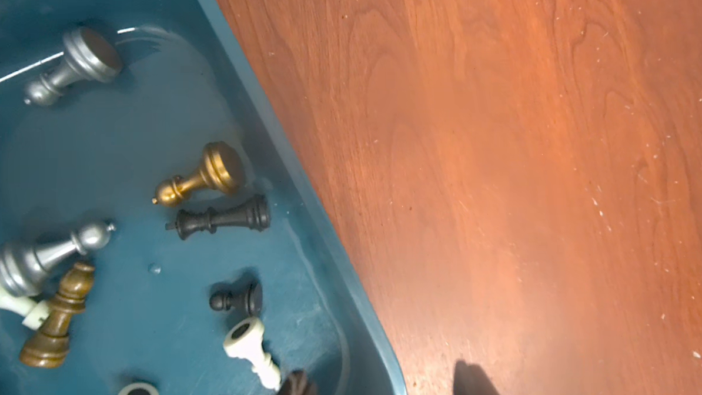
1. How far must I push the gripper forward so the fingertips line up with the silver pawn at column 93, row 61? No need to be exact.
116 mm
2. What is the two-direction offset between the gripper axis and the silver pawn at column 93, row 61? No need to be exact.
left by 136 mm; up by 41 mm
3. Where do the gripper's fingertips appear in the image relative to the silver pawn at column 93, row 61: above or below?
below
